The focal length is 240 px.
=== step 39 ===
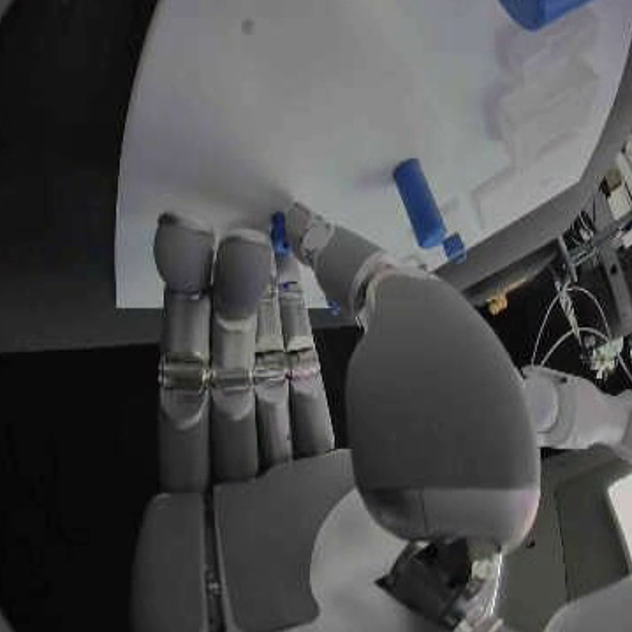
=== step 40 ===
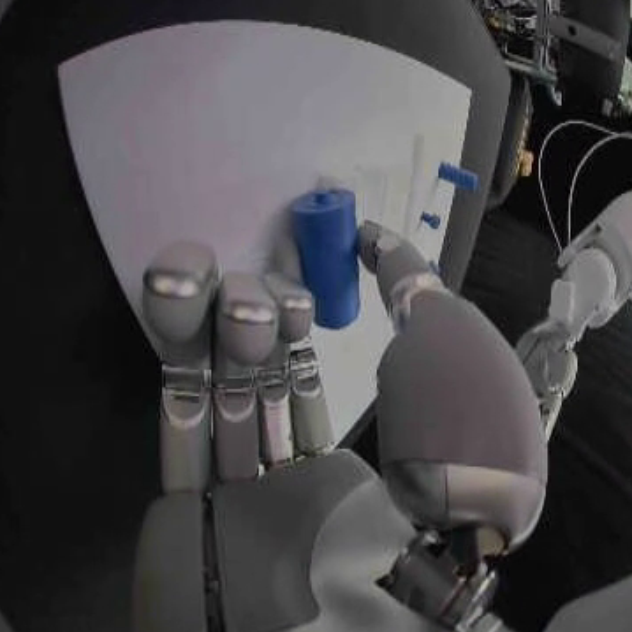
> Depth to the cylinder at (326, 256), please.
roughly 11.6 cm
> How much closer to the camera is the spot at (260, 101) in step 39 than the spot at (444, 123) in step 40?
12.1 cm
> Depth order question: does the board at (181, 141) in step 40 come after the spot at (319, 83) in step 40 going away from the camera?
no
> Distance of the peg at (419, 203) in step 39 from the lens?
roughly 10.8 cm
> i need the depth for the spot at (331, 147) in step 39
roughly 10.4 cm
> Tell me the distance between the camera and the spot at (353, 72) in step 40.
roughly 10.8 cm
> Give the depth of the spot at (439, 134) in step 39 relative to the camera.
roughly 11.0 cm
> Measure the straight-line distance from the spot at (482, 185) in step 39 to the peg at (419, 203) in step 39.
roughly 11.7 cm
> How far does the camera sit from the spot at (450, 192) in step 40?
roughly 28.0 cm
